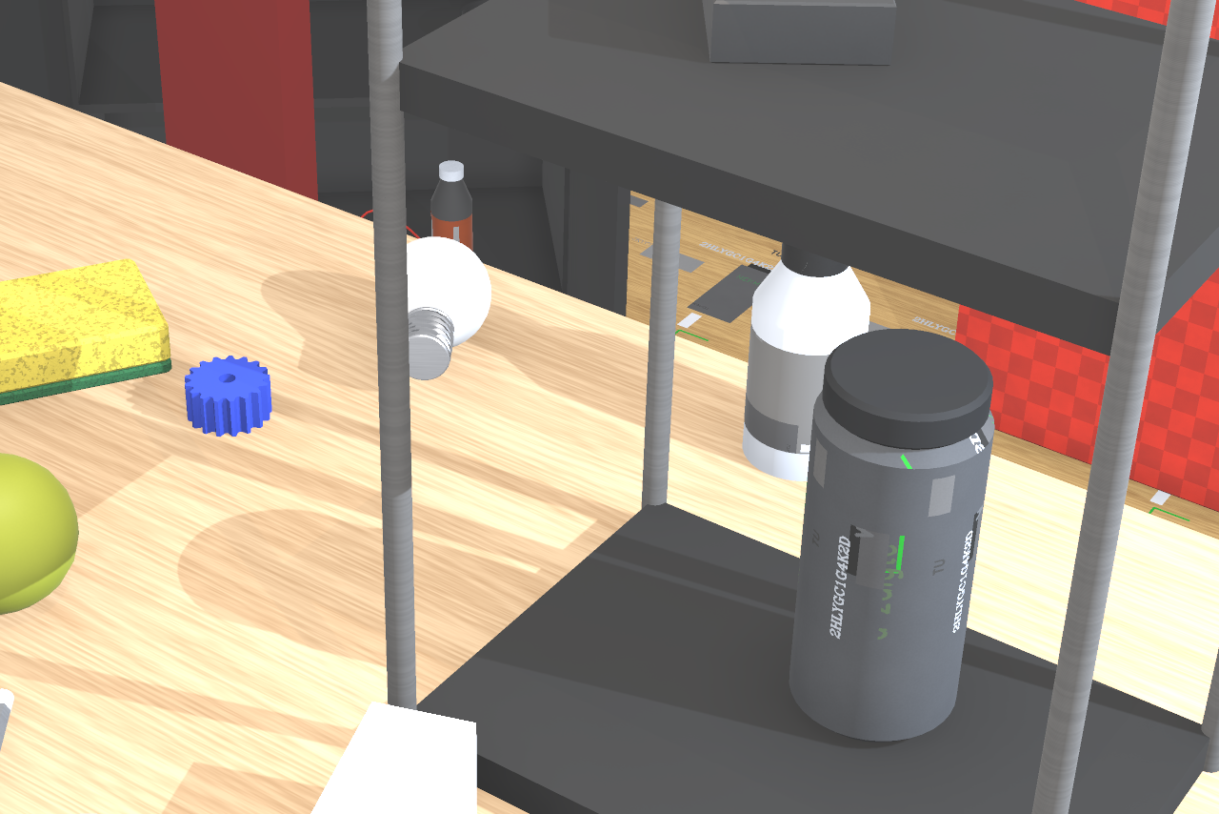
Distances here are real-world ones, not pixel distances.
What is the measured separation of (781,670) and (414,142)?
2.264 meters

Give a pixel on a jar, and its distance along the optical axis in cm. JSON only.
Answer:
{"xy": [890, 533], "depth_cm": 84.7}

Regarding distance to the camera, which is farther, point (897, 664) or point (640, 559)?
point (640, 559)

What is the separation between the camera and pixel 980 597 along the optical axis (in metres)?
1.013

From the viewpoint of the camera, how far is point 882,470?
83.3 centimetres

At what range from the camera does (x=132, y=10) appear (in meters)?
2.972

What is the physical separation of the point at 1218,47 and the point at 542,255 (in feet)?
7.467

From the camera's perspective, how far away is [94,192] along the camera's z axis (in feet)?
4.211

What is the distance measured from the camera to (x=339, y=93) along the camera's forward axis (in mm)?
2798

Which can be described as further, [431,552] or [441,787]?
[431,552]

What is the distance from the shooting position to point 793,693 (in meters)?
0.919

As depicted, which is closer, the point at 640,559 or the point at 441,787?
the point at 441,787

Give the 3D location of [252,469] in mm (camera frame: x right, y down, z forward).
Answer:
(-160, 28, 1075)

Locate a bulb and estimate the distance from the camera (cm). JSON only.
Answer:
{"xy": [443, 301], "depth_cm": 112.2}

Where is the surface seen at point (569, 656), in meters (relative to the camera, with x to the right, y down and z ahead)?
(-0.016, 0.098, 0.946)

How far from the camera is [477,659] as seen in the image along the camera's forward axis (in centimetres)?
94.3

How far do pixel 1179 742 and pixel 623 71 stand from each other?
353 mm

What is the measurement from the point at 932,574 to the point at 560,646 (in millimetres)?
167

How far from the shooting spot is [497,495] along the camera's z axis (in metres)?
1.064
